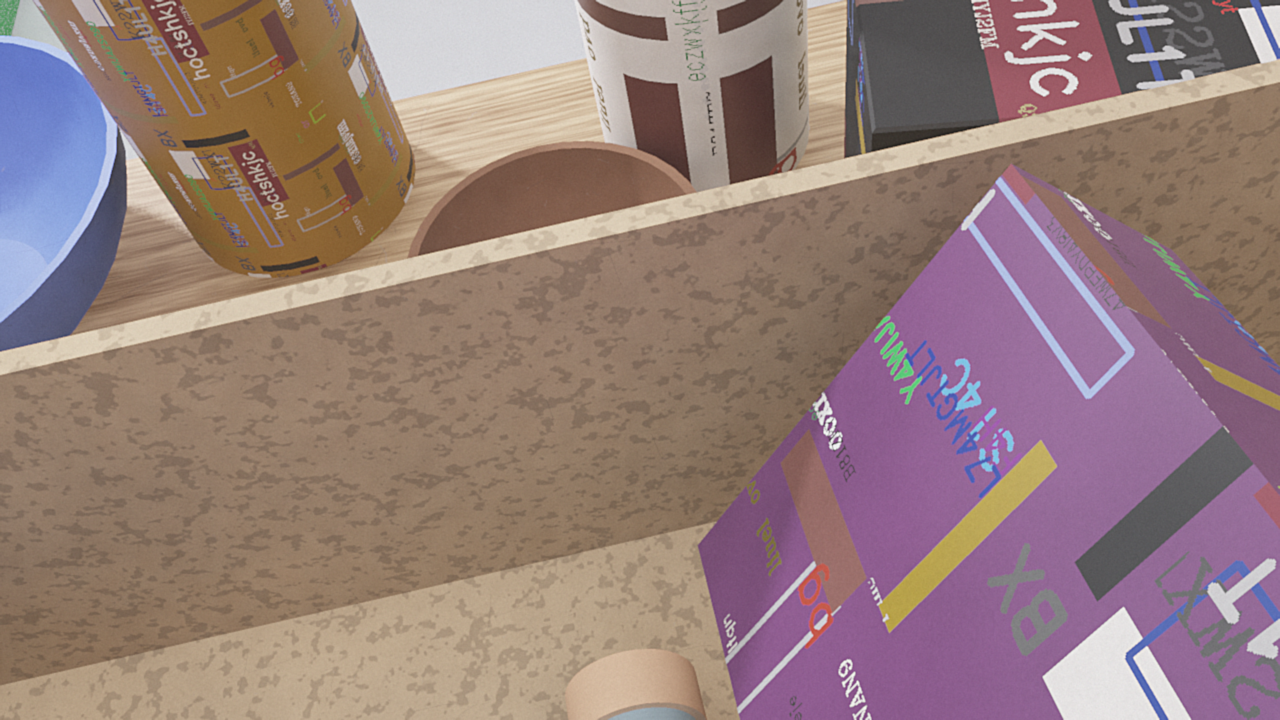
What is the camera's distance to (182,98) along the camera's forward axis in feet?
1.00

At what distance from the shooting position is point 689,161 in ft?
1.12

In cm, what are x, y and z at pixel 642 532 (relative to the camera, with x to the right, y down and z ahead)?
(0.1, 4.5, 29.6)

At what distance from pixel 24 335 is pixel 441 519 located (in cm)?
13.9

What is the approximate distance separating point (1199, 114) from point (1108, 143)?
0.02 metres

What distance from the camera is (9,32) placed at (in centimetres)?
166.3

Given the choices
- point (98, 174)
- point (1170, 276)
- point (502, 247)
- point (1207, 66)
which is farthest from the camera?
point (98, 174)

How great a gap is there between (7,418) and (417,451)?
79 mm

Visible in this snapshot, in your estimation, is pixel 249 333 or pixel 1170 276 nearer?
pixel 1170 276

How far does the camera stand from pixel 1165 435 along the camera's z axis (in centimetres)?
13.6

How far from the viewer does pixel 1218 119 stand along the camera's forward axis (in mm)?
209

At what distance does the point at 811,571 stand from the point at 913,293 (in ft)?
0.16

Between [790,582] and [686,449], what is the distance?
78mm

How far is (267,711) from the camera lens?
285 mm

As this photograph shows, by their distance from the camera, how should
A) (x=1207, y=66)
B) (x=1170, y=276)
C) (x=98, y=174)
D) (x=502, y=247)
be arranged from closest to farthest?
1. (x=1170, y=276)
2. (x=502, y=247)
3. (x=1207, y=66)
4. (x=98, y=174)

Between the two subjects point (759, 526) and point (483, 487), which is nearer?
point (759, 526)

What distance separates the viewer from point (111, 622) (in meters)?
0.28

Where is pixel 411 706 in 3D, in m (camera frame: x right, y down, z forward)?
(-0.056, 0.086, 0.280)

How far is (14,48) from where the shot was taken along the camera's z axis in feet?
1.25

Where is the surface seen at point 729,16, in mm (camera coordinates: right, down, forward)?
(24, -91, 301)

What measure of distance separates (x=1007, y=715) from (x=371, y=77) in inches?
10.84

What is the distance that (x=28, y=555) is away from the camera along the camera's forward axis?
0.25 meters
